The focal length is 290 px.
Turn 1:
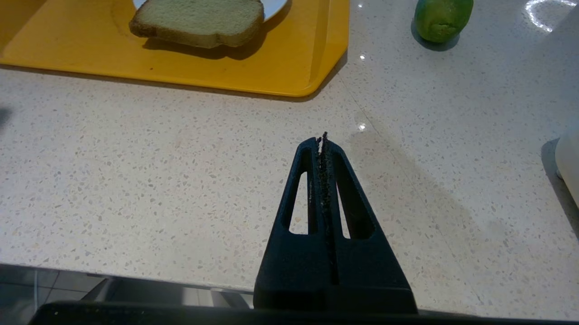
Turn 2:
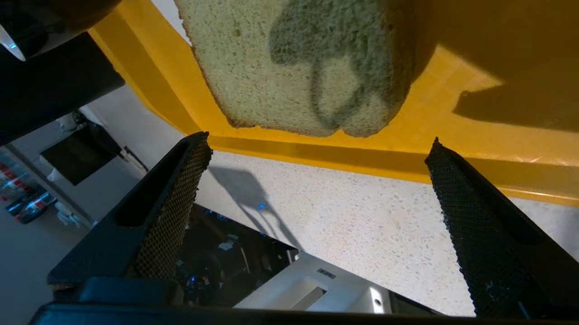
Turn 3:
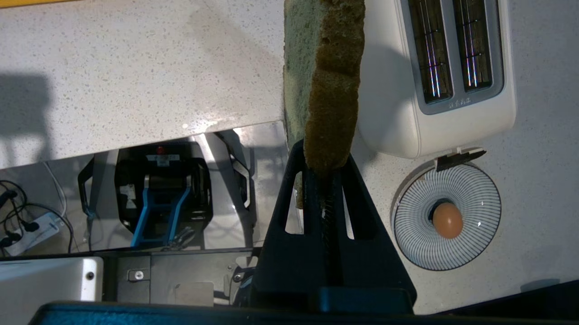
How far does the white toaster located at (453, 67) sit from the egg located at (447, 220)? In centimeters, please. That's roughly 28.5cm.
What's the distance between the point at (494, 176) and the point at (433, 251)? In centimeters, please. Straight line: 16.2cm.
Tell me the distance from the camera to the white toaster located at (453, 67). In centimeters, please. Maybe 27.2cm.
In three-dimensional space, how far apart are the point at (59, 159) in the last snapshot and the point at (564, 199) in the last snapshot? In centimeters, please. Close to 81.0cm.
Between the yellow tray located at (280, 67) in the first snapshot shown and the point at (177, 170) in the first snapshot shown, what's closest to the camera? The point at (177, 170) in the first snapshot shown is nearer.
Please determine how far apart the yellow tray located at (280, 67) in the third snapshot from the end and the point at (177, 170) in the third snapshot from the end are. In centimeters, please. About 16.6cm, straight-line.
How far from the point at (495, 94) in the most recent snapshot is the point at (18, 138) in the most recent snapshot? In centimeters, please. Somewhere around 57.9cm.
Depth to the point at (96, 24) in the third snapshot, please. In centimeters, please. 37.3cm or so.
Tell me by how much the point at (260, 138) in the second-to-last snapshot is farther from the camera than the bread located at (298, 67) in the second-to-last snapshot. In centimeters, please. by 12.4cm
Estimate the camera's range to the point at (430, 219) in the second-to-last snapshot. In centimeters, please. About 18.8cm from the camera.
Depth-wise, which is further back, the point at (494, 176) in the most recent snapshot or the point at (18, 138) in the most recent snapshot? Looks like the point at (494, 176) in the most recent snapshot.
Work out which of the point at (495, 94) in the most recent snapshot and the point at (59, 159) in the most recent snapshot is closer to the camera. Should be the point at (495, 94) in the most recent snapshot.
